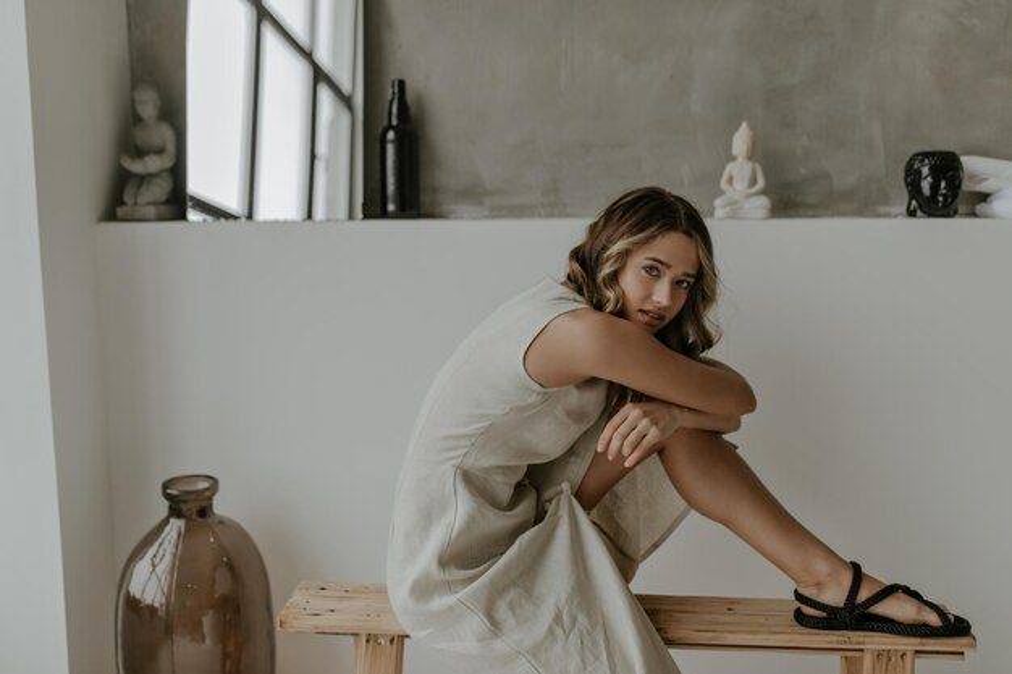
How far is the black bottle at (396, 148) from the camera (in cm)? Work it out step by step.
Edges: (397, 78), (400, 218)
Physical span ≈ 27.8 cm
Span in the image = √((400 − 397)² + (218 − 78)²) = 140 px
Focal length ≈ 1100 px
Distance = focal length × physical span / span in the image = 1100 × 27.8 / 140 = 218.4 cm
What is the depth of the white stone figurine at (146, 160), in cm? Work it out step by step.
Edges: (147, 83), (146, 221)
Physical span ≈ 26.9 cm
Span in the image = √((147 − 146)² + (221 − 83)²) = 138 px
Distance = focal length × physical span / span in the image = 1100 × 26.9 / 138 = 214.4 cm
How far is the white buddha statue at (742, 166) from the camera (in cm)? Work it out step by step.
Edges: (744, 120), (742, 219)
Physical span ≈ 18.7 cm
Span in the image = √((744 − 742)² + (219 − 120)²) = 99 px
Distance = focal length × physical span / span in the image = 1100 × 18.7 / 99 = 207.8 cm
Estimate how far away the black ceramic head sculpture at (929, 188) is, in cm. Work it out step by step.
Edges: (933, 150), (933, 217)
Physical span ≈ 12.2 cm
Span in the image = 217 − 150 = 67 px
Distance = focal length × physical span / span in the image = 1100 × 12.2 / 67 = 200.3 cm
